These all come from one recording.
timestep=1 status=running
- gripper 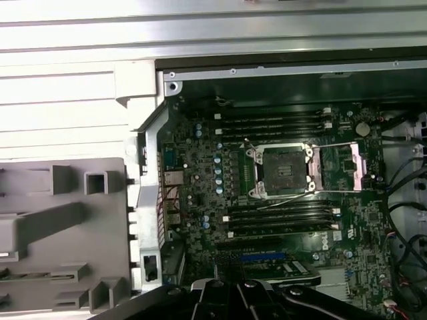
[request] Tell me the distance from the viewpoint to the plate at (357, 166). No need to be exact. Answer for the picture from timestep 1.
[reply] Close to 0.31 meters.
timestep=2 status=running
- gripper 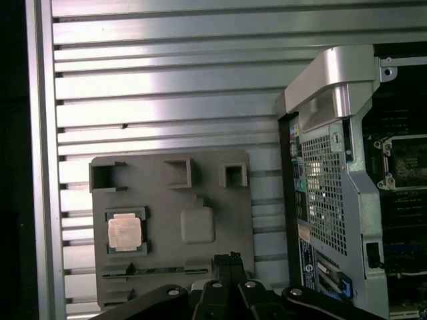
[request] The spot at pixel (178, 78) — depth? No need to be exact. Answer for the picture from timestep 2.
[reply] Approximately 0.38 meters.
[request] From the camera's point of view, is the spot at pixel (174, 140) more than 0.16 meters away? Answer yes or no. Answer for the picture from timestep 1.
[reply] yes
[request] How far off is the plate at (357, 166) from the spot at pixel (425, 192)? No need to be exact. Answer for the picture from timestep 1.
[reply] ~0.15 meters
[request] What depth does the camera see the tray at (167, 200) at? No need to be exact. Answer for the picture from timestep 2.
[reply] That's 0.37 meters.
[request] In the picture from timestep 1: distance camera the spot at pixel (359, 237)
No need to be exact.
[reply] 0.37 meters.
